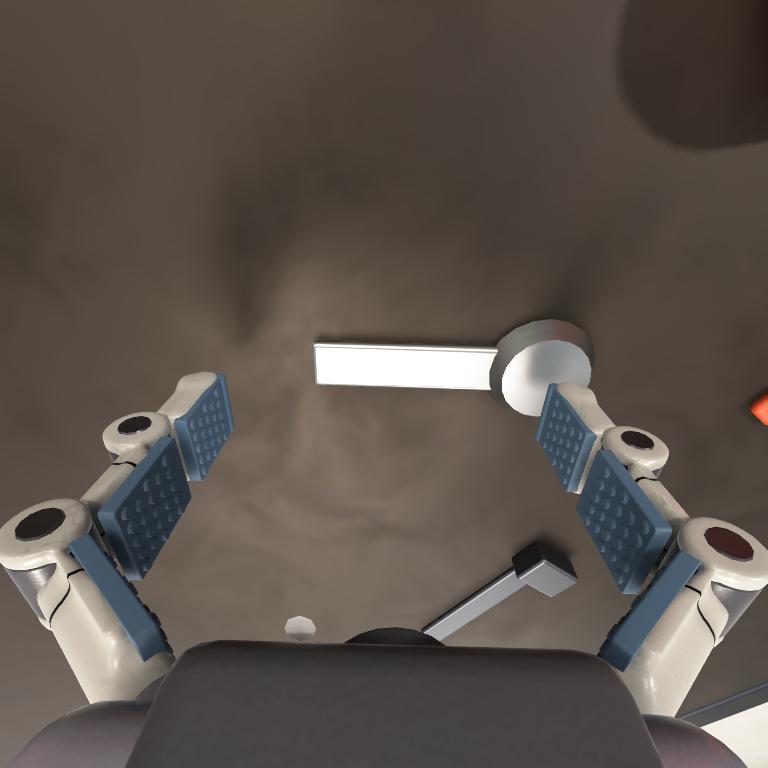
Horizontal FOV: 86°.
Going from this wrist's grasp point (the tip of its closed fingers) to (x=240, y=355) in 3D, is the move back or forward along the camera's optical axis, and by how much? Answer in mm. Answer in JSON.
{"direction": "forward", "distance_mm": 27}

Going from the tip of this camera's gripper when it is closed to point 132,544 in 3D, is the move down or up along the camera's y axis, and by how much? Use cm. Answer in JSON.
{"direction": "down", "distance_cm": 2.8}

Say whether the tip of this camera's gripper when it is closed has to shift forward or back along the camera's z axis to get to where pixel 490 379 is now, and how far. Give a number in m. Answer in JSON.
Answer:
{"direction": "forward", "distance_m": 0.025}

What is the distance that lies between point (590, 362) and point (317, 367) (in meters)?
0.106

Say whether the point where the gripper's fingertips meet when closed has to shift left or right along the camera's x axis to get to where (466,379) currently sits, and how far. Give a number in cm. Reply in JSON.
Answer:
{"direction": "right", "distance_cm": 3.3}

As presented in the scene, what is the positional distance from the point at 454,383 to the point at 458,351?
14mm

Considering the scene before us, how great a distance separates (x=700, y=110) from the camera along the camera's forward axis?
12.3 centimetres

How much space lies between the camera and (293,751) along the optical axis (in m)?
0.023

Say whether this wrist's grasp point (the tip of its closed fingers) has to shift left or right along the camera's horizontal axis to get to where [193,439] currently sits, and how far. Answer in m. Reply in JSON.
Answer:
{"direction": "left", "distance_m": 0.054}

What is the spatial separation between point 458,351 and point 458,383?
0.014 meters

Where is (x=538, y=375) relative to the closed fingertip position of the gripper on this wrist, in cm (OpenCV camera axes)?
(5.9, -1.0, 1.6)

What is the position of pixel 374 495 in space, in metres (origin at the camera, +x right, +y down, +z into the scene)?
(-0.005, 0.056, 0.205)

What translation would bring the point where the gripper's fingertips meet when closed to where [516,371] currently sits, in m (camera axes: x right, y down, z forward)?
(0.050, -0.012, 0.016)

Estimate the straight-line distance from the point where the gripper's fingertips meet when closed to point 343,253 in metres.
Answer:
0.056

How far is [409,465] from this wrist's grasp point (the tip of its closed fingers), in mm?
65

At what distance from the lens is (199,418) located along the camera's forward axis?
0.384 ft

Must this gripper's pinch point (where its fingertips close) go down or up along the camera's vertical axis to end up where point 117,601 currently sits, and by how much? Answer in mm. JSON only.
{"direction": "down", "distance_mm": 28}

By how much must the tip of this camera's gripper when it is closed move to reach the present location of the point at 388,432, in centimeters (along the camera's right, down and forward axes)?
(0.1, 1.5, 4.6)

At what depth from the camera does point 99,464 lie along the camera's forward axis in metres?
0.198

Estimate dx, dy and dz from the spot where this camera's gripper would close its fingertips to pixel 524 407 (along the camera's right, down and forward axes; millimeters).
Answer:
(56, 2, 24)
